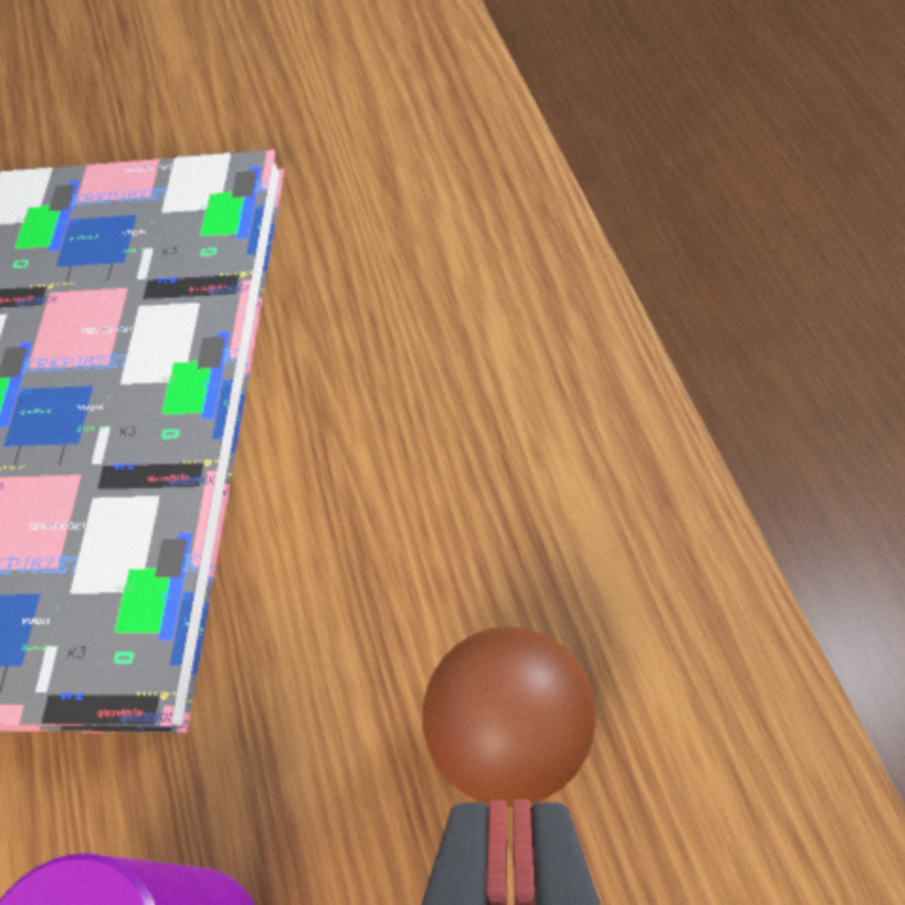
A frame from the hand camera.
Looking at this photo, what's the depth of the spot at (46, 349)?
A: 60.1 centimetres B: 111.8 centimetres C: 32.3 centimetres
C
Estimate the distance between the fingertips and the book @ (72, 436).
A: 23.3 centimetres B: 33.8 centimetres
A
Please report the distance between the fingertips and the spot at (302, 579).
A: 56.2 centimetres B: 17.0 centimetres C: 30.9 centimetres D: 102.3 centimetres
B
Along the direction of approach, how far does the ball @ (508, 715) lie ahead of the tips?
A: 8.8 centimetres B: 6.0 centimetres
A
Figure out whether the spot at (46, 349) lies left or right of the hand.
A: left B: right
A
